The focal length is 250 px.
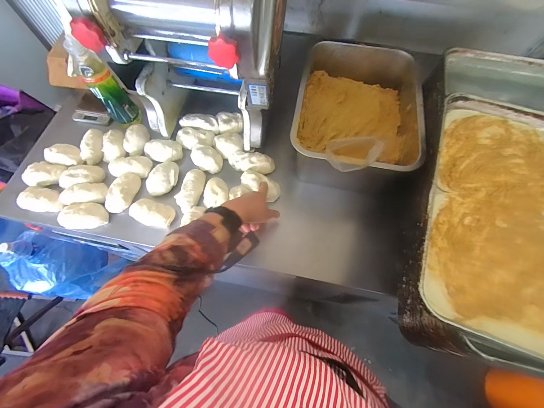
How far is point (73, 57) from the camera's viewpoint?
51.6 cm

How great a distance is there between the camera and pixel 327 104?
1.997 feet

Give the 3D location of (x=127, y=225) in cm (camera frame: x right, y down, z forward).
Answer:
(-36.1, 5.3, 61.8)

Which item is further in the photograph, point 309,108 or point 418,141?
point 309,108

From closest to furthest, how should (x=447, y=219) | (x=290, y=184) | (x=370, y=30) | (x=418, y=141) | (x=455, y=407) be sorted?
(x=447, y=219)
(x=418, y=141)
(x=290, y=184)
(x=370, y=30)
(x=455, y=407)

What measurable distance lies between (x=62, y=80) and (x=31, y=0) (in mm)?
696

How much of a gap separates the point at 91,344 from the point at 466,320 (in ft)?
1.377

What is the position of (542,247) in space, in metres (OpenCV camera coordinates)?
(0.393, 0.063, 0.361)

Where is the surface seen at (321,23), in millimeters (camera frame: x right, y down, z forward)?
(164, -594, 817)

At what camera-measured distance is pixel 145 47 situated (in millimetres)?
507

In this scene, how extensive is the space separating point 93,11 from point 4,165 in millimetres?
570

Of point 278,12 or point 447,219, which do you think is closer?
point 447,219

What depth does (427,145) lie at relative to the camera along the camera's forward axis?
48.9 centimetres

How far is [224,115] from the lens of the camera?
66.5 centimetres

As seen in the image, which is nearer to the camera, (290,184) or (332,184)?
(332,184)

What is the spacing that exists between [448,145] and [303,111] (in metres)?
0.313

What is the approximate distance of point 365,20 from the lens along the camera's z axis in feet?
2.629

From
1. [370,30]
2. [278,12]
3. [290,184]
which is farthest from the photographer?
[370,30]

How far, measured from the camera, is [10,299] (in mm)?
989

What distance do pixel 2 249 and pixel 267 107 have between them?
3.313ft

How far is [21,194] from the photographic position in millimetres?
560

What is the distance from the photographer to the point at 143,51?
1.662ft

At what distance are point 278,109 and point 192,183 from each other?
0.332 m
